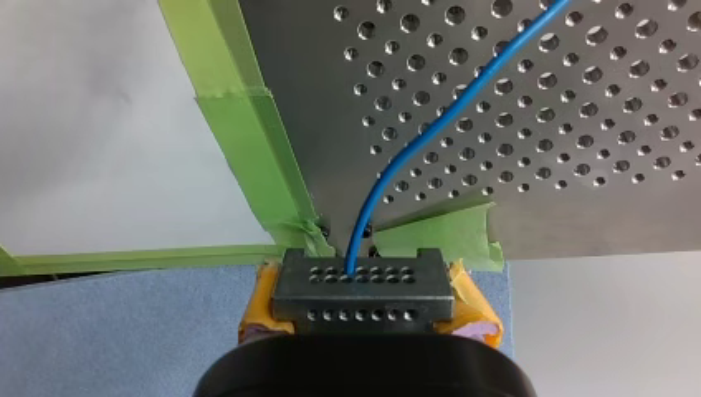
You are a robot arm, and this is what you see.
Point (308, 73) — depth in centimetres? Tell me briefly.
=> It's 25.4cm away.
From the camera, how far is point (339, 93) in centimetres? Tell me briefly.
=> That's 26.1cm.
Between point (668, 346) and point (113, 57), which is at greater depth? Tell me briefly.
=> Point (668, 346) lies farther out.
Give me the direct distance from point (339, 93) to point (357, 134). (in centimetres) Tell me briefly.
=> About 2.8cm.
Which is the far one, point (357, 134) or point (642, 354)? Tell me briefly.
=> Farther: point (642, 354)
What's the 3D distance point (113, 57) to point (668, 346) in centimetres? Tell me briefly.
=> The distance is about 50.0cm.
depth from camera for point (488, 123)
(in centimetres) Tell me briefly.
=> Estimated at 26.3cm.
